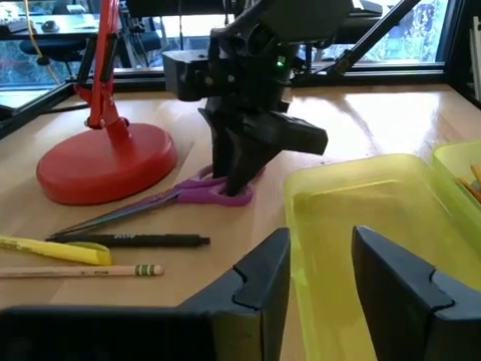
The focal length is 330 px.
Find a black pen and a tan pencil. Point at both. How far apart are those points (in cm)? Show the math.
Black pen: at (113, 241), depth ≈ 27.5 cm
Tan pencil: at (142, 270), depth ≈ 25.1 cm
Offset across the image ≈ 3.9 cm
Depth offset = 27.5 − 25.1 = 2.4 cm
Distance = √(offset across the image² + depth offset²) = √(3.9² + 2.4²) = 4.6 cm
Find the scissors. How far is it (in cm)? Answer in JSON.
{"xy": [200, 190], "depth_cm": 32.5}
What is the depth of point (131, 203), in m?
0.330
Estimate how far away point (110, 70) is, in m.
0.356
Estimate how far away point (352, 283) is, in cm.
23.9
